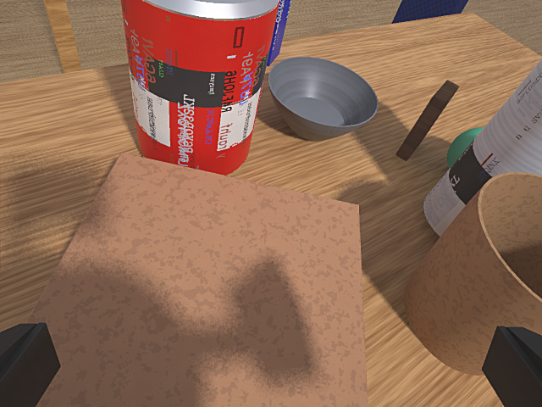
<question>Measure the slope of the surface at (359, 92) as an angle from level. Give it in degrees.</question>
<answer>About 62°.</answer>
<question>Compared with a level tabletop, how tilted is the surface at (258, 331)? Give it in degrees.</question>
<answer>About 0°.</answer>
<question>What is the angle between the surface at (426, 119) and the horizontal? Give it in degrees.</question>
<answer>About 90°.</answer>
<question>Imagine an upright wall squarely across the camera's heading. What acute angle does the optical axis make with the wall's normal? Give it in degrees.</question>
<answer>About 50°.</answer>
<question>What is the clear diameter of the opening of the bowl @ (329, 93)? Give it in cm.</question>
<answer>About 8 cm.</answer>
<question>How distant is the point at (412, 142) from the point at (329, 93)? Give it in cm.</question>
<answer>About 8 cm.</answer>
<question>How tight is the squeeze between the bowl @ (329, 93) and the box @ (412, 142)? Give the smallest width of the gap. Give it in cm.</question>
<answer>About 3 cm.</answer>
